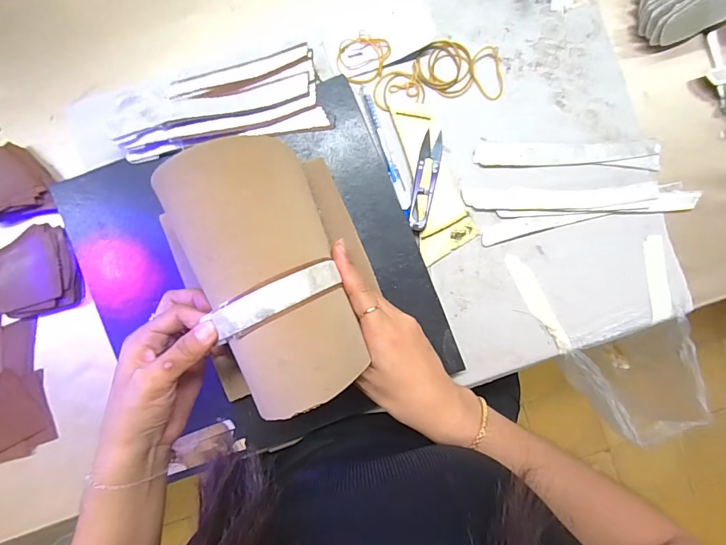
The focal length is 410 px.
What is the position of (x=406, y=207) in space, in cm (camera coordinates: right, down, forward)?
(4.3, -6.4, 39.9)

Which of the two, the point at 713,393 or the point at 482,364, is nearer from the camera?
the point at 482,364

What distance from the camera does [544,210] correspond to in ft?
1.330

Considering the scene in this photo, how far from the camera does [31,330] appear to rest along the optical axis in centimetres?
40.5

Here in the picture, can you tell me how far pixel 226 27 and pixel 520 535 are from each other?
47.1 cm

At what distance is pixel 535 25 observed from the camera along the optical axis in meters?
0.407

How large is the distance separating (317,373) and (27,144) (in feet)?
1.266

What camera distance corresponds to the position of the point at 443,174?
402 mm

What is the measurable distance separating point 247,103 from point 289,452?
332mm

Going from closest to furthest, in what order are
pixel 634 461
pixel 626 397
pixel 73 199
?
pixel 73 199, pixel 626 397, pixel 634 461

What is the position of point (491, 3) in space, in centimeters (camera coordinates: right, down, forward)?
(12.8, -26.9, 40.6)

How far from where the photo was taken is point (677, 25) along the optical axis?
1.260ft

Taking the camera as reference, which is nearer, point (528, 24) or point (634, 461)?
point (528, 24)

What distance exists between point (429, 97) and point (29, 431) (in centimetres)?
51.6

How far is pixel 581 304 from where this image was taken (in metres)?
0.410

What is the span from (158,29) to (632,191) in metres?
0.493

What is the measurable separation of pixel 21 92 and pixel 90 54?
0.077 m

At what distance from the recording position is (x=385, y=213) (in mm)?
387

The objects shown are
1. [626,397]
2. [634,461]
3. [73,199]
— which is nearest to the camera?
[73,199]

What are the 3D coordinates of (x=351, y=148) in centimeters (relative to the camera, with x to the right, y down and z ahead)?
(-1.1, -11.8, 38.4)

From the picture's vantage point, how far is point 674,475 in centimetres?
115.8

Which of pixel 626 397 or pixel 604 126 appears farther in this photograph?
pixel 626 397

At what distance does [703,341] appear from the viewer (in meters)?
1.178
